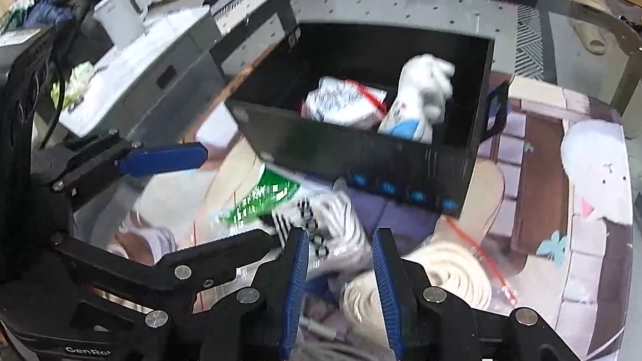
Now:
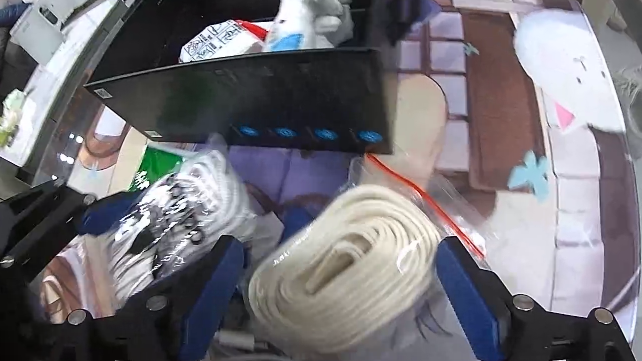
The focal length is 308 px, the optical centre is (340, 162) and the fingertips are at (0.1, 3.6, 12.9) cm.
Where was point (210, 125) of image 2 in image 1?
[327, 165]
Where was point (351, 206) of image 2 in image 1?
[434, 253]
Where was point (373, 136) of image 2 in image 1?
[451, 204]
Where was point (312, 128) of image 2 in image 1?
[409, 189]
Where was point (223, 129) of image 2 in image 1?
[339, 172]
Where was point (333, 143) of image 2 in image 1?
[421, 202]
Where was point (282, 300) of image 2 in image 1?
[370, 306]
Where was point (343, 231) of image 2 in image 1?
[427, 268]
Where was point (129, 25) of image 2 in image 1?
[264, 63]
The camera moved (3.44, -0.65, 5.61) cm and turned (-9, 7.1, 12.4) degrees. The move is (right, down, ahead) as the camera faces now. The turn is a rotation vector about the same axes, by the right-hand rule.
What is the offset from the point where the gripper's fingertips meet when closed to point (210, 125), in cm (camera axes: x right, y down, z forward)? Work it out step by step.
Same point in image 1: (327, 165)
Lens distortion: too large to triangulate
Depth ≈ 15.3 cm
Right of the camera ≈ -6.9 cm
Down from the camera ≈ -2.0 cm
From the fingertips = (right, down, depth) - fingertips = (-6.9, -2.0, 15.3) - (0.1, 3.6, 12.9) = (-7.0, -5.6, 2.4) cm
Between the fingers? no
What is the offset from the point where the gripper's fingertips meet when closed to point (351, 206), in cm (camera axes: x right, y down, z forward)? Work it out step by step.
Same point in image 1: (434, 253)
Lens distortion: too large to triangulate
Depth ≈ 13.1 cm
Right of the camera = (x - centre x) · depth / focal length = (351 - 340) · 13.1 / 308 = 0.5 cm
Down from the camera = (y - centre y) · depth / focal length = (206 - 162) · 13.1 / 308 = 1.9 cm
From the fingertips = (right, down, depth) - fingertips = (0.5, 1.9, 13.1) - (0.1, 3.6, 12.9) = (0.4, -1.7, 0.2) cm
Between the fingers? maybe
